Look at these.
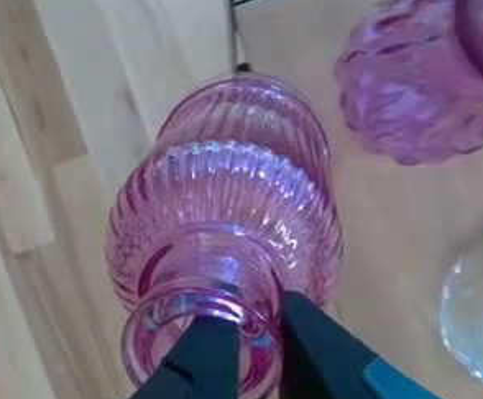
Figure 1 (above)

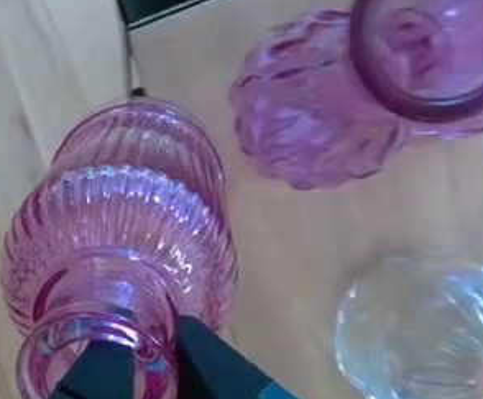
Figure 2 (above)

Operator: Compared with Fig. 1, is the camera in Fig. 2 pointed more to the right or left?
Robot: right
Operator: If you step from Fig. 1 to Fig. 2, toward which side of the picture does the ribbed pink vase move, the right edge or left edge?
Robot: left edge
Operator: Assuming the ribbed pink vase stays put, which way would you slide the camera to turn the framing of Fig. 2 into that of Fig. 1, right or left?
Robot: left
